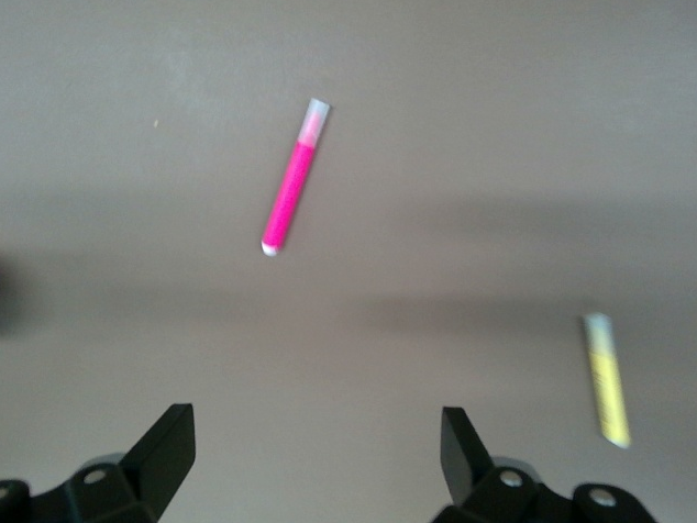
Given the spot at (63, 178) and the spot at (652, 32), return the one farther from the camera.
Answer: the spot at (63, 178)
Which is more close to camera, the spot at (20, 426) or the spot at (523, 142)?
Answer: the spot at (523, 142)
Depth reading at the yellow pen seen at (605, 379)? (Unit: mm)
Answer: ~381 millimetres
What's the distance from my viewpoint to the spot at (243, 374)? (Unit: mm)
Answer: ~419 millimetres
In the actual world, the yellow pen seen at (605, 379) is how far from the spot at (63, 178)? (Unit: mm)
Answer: ~522 millimetres
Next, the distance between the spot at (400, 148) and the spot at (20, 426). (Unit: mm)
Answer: ~497 millimetres
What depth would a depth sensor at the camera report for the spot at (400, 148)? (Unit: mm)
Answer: ~348 millimetres
